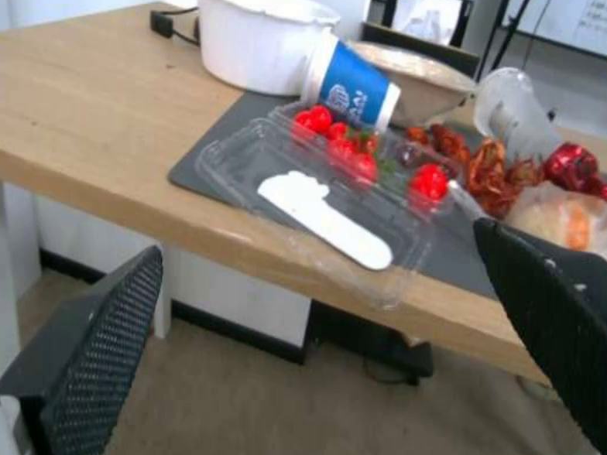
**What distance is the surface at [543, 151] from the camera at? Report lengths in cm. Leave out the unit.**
49.8

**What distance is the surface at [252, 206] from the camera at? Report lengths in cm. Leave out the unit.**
31.1

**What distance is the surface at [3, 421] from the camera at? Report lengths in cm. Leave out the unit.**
6.2

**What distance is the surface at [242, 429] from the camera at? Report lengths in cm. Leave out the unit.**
100.8

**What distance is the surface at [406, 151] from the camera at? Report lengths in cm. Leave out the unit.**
42.0

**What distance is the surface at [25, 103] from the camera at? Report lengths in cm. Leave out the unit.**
35.8

